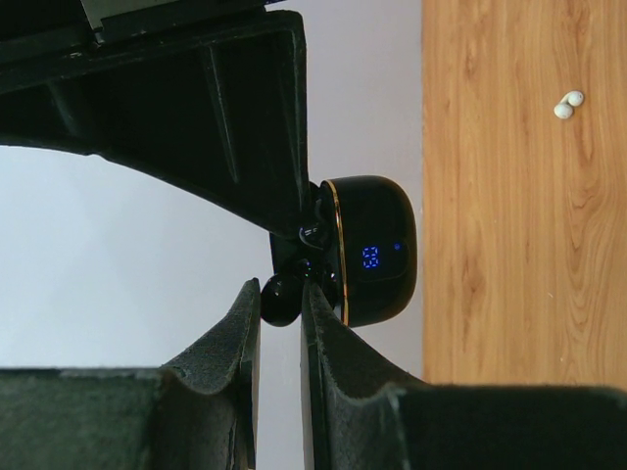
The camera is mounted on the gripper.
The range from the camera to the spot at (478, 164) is 59 cm.
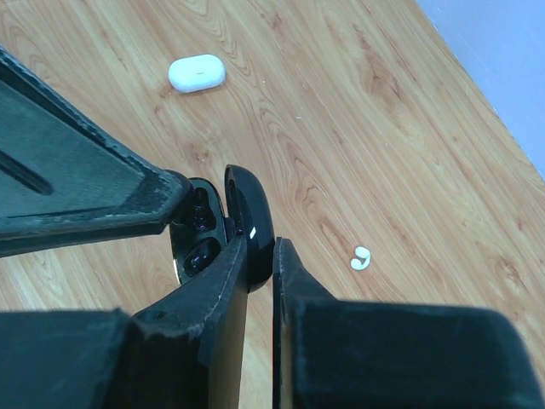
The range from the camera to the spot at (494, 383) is 3 cm.
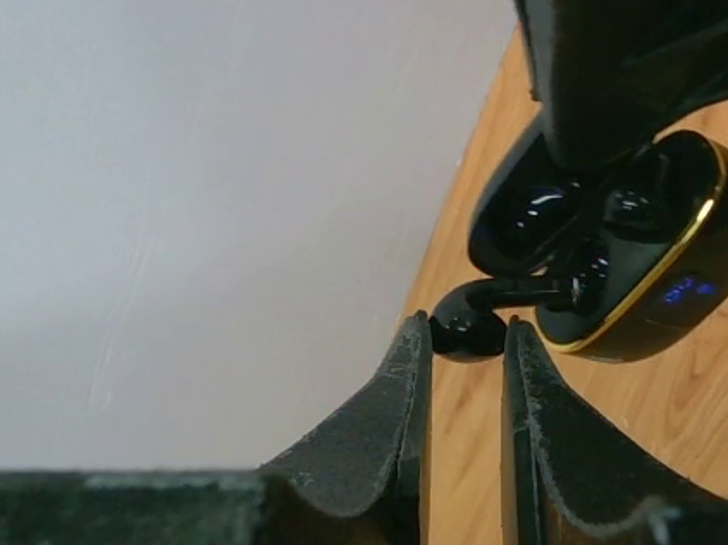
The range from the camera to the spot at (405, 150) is 67 cm.
